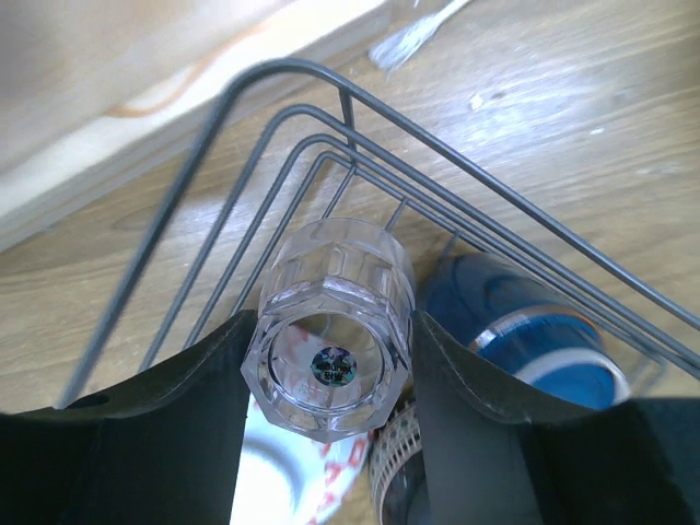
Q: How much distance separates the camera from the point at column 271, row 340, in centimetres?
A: 12.9 centimetres.
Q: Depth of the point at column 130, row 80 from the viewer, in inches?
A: 8.7 inches.
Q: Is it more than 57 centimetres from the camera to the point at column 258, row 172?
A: No.
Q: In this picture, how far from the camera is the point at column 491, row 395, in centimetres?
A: 7.7 centimetres.
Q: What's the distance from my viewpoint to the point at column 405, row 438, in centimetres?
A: 20.9 centimetres.
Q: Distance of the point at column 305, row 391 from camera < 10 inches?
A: Yes.
